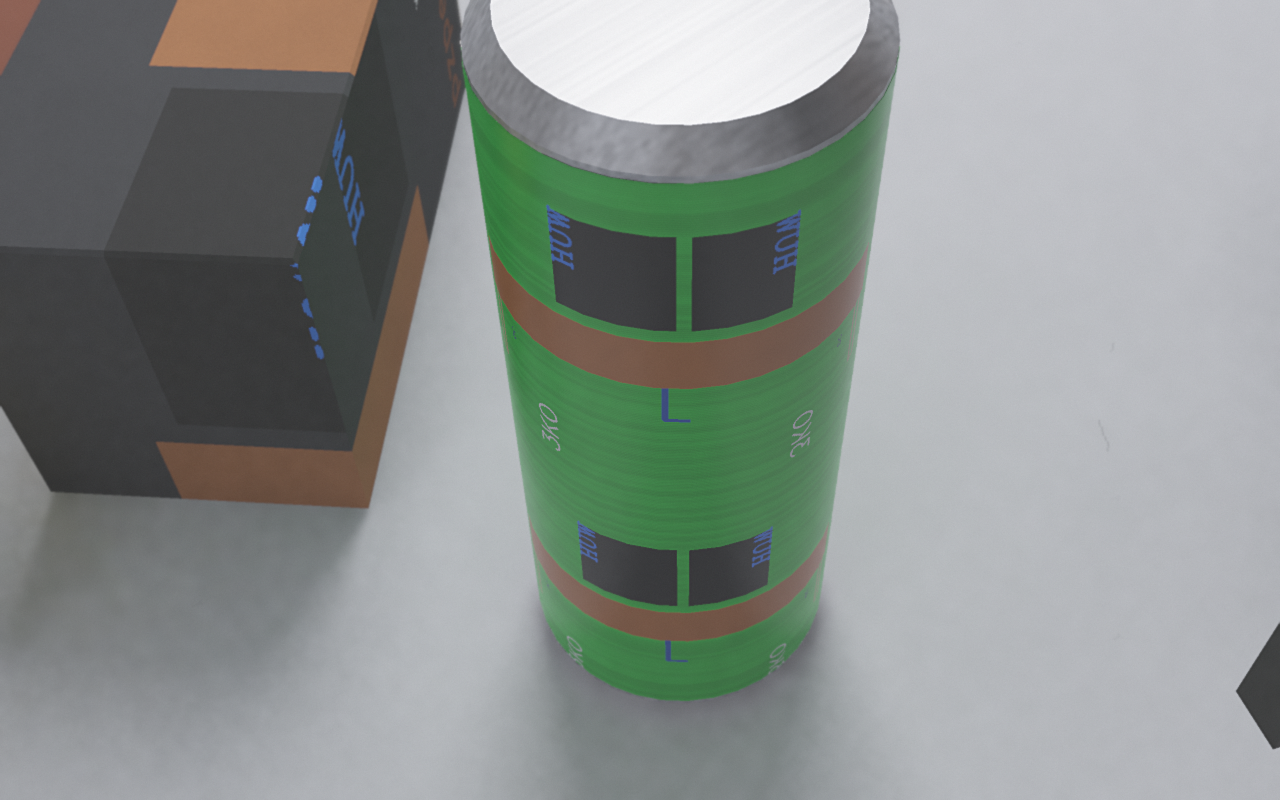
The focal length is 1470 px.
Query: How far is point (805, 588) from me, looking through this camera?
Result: 25.0 centimetres
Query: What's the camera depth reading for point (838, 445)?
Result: 22.8 centimetres
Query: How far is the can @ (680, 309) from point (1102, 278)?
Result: 17.8 centimetres
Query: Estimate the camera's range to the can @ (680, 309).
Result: 17.9 centimetres
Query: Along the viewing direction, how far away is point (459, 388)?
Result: 31.1 centimetres
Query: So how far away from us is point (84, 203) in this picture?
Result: 24.6 centimetres
